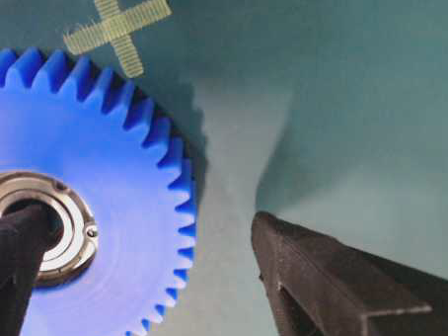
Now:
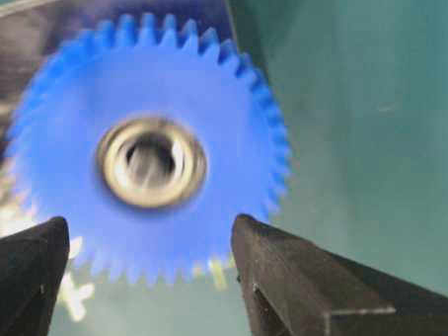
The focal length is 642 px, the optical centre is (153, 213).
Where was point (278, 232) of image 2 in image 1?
on the gripper
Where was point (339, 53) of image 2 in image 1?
out of view
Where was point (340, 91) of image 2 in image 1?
out of view
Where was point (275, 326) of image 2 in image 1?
on the gripper
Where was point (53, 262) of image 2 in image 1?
on the gripper
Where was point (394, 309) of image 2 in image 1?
on the gripper
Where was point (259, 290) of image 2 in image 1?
on the gripper
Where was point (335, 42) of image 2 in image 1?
out of view
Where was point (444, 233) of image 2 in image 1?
out of view
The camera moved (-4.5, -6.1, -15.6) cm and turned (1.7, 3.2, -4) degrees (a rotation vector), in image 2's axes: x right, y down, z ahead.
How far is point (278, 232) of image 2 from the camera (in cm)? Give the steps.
Same point in image 1: it moves with the camera, so can't triangulate
Estimated depth ≈ 13.5 cm
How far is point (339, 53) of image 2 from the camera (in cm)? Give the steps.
Same point in image 1: out of view, so can't triangulate
Estimated depth ≈ 26.3 cm
